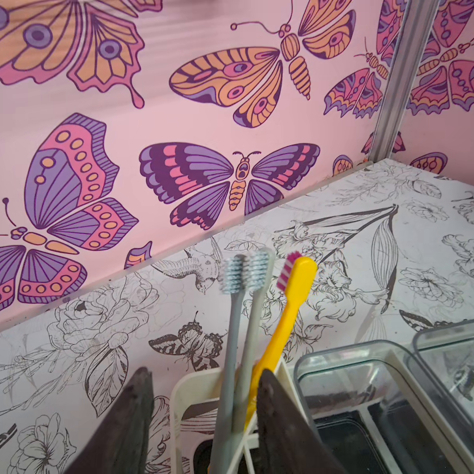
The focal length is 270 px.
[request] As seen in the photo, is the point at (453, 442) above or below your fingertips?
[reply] Below
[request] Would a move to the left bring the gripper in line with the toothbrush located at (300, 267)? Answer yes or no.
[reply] No
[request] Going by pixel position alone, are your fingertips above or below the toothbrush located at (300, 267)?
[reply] Below
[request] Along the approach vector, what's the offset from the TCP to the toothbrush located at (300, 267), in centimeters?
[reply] 4.8 cm
